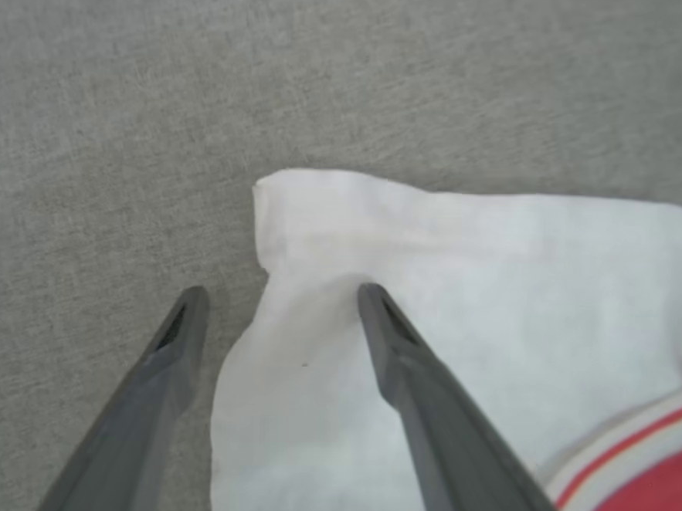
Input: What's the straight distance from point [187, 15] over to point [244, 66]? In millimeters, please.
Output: Straight line: 31 millimeters.
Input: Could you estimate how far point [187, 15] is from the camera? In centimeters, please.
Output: Close to 13.7 centimeters.
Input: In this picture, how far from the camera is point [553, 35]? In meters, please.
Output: Looks like 0.161 meters.
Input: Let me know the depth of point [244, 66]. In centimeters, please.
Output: 14.0 centimeters, roughly.
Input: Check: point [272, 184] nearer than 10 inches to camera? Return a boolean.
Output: true
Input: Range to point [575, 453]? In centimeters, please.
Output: Looks like 14.8 centimeters.
